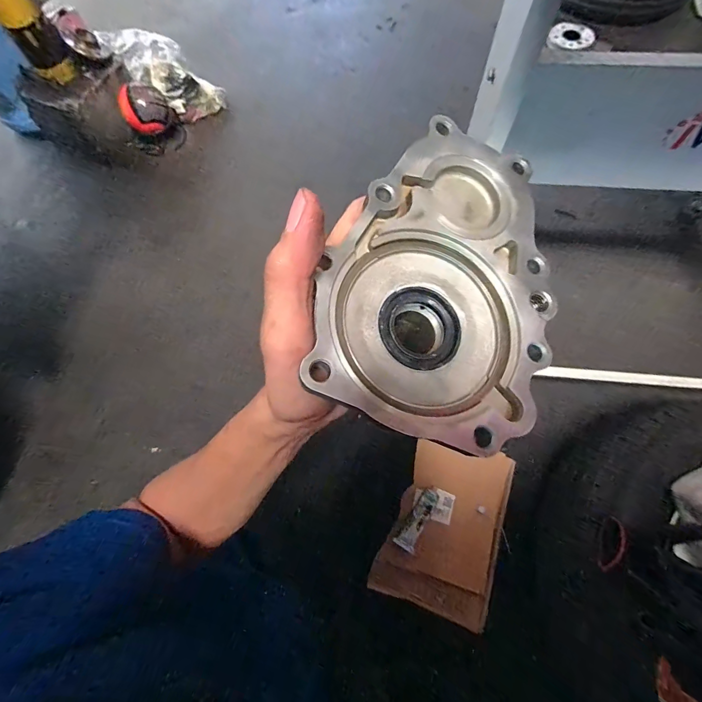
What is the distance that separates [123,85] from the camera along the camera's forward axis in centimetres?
108.5

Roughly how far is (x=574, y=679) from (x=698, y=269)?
1032mm

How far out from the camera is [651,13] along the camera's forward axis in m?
1.41

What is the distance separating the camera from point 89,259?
3.428 ft

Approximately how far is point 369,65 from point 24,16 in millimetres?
1030

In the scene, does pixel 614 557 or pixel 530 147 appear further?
pixel 530 147

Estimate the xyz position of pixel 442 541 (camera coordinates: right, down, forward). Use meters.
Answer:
(0.178, 0.371, 0.701)

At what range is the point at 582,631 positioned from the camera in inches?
21.92

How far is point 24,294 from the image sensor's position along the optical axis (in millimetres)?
1121

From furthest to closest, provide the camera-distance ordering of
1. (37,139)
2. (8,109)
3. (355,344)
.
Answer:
(37,139) → (8,109) → (355,344)

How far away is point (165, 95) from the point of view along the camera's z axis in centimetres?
116.5

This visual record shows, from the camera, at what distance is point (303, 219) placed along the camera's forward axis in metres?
0.14

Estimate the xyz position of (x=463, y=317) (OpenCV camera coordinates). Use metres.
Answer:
(0.060, -0.018, 0.192)

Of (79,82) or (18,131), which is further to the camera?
(18,131)

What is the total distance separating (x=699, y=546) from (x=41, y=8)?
1.85 meters

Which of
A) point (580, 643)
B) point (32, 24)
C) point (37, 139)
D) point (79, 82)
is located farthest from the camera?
point (37, 139)

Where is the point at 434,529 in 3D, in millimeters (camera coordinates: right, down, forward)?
(163, 350, 704)

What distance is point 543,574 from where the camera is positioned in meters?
0.65

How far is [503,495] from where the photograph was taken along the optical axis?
74.6cm

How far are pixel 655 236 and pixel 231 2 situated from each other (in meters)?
1.86

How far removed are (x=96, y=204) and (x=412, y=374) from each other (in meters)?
1.43

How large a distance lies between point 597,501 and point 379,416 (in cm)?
66.4
